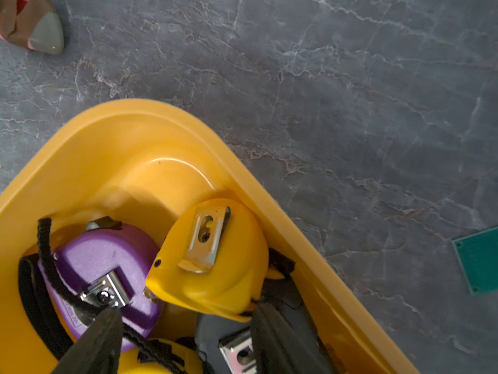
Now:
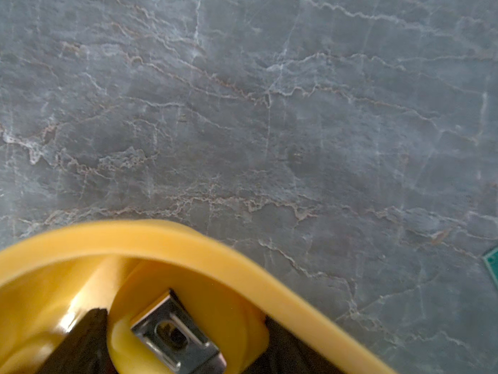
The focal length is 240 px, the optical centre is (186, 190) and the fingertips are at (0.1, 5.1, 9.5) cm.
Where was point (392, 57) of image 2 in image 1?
[392, 56]
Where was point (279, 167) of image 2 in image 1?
[279, 129]
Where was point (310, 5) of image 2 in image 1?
[328, 8]
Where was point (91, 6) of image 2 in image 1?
out of view
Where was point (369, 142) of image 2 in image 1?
[359, 122]
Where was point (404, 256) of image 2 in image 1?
[374, 222]
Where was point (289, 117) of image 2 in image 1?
[295, 92]
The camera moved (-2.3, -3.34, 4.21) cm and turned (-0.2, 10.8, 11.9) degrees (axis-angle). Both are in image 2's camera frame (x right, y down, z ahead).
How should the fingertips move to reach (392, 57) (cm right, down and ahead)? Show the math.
Same point in image 1: (392, 56)
Lens distortion: small
With the camera's turn undone = (392, 56) rotated by (0.2, -10.8, -11.9) degrees = (297, 40)
Parallax in x = 297 − 392 = -95 px
Pixels from centre = 297 − 186 = 111 px
Depth = (focal length × move right − pixels from centre × move ahead) / parallax = (240 × (-2.3) − 111 × 4.21) / (-95) = (-552 − 467.31) / (-95) = -1019.31 / (-95) = 10.7 cm
Right of the camera ≈ 9.2 cm
Down from the camera ≈ -5.5 cm
Offset = (right, down, depth) − fingertips = (9.2, -5.5, 10.7) − (0.1, 5.1, 9.5) = (9.1, -10.6, 1.2) cm
Would the fingertips close on that exact spot? no
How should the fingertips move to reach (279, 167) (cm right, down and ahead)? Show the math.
Same point in image 1: (279, 129)
Lens distortion: small
With the camera's turn undone = (279, 129) rotated by (0.2, -10.8, -11.9) degrees = (217, 119)
Parallax in x = 217 − 279 = -62 px
Pixels from centre = 217 − 186 = 31 px
Depth = (focal length × move right − pixels from centre × move ahead) / parallax = (240 × (-2.3) − 31 × 4.21) / (-62) = (-552 − 130.51) / (-62) = -682.51 / (-62) = 11.0 cm
Right of the camera = (x − centre x) × depth / focal length = (279 − 186) × 11.0 / 240 = 4.3 cm
Down from the camera = (y − centre y) × depth / focal length = (167 − 190) × 11.0 / 240 = -1.1 cm
Offset = (right, down, depth) − fingertips = (4.3, -1.1, 11.0) − (0.1, 5.1, 9.5) = (4.2, -6.2, 1.5) cm
Would the fingertips close on that exact spot? no
